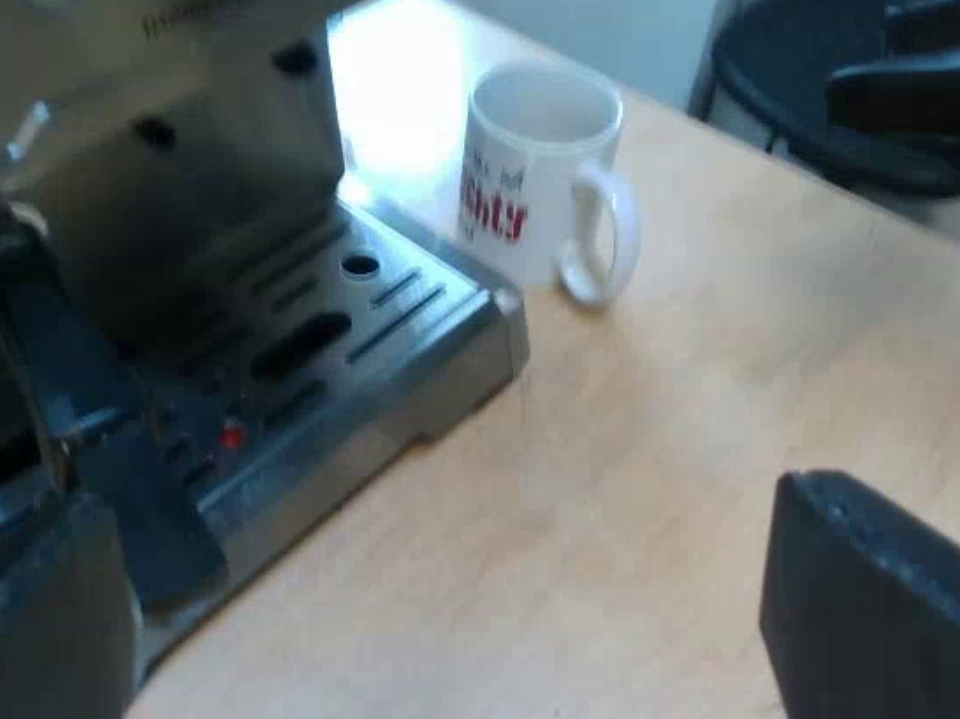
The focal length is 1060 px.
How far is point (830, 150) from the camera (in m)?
1.094
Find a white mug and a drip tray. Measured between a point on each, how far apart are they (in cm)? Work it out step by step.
White mug: at (540, 183), depth ≈ 52.8 cm
Drip tray: at (329, 345), depth ≈ 47.0 cm
Difference across the image ≈ 12.7 cm
Depth difference = 52.8 − 47.0 = 5.8 cm
Distance = √(difference across the image² + depth difference²) = √(12.7² + 5.8²) = 14.0 cm
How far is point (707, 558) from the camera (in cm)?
46.8
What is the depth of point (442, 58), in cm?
74.9
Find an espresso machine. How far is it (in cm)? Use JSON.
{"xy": [118, 297], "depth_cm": 47.3}
